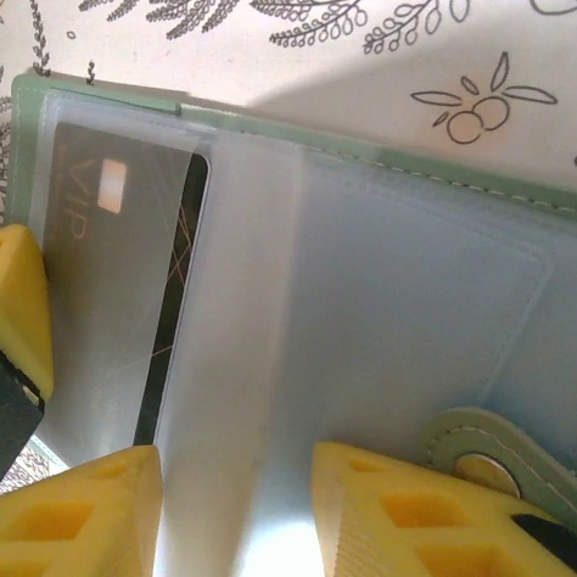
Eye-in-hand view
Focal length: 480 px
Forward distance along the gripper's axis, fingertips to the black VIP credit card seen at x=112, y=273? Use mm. about 42 mm
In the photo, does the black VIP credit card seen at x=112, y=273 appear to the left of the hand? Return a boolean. true
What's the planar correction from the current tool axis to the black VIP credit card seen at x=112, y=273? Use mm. 31 mm left, 23 mm up
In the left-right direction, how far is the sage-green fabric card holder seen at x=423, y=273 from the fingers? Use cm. 3.1 cm right
